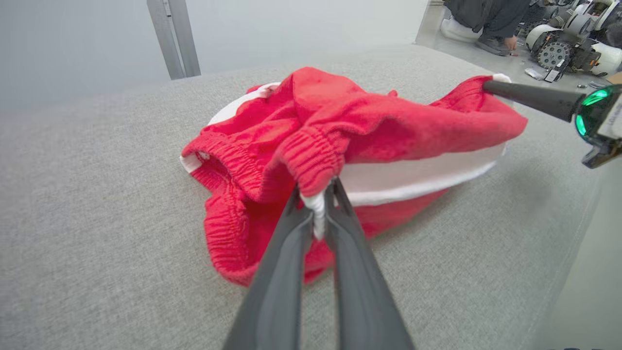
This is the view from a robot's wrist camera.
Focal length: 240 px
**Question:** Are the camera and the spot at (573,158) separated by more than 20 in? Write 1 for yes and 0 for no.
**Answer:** 0

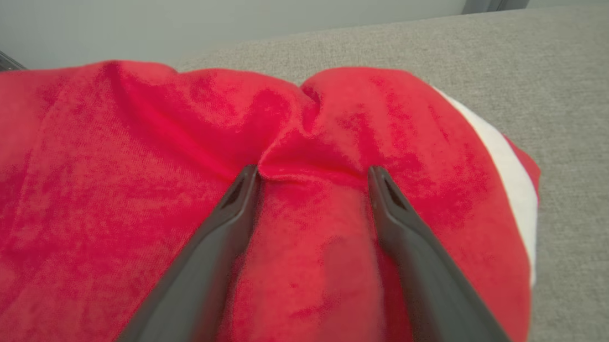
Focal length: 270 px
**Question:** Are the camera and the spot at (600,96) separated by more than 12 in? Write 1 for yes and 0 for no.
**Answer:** 0

